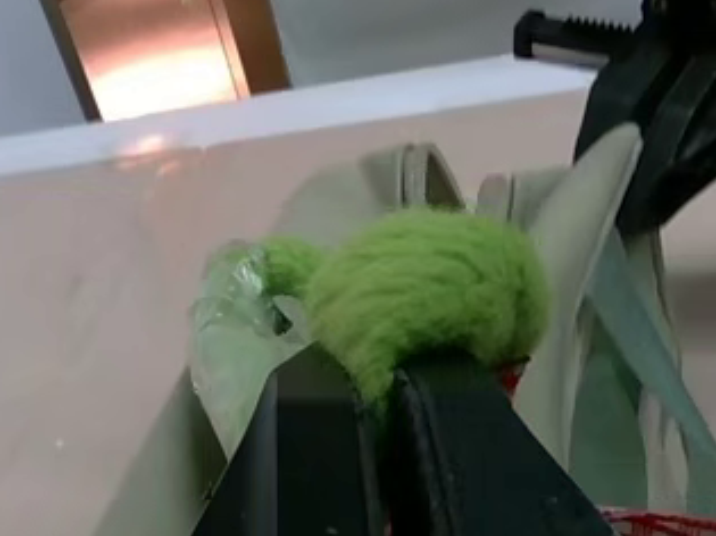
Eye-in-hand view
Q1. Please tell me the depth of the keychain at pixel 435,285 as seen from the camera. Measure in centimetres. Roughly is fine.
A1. 9 centimetres.

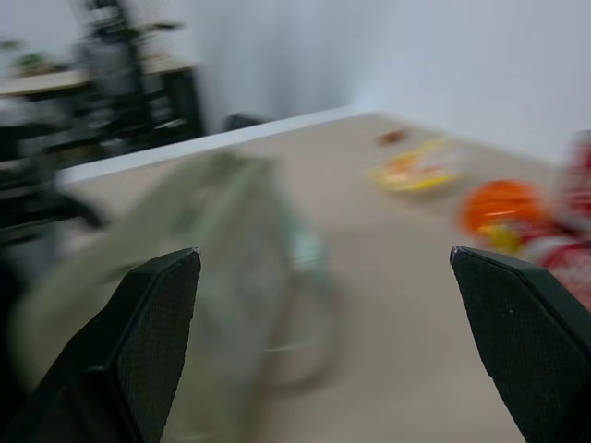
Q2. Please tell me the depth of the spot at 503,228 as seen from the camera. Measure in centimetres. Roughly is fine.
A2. 38 centimetres.

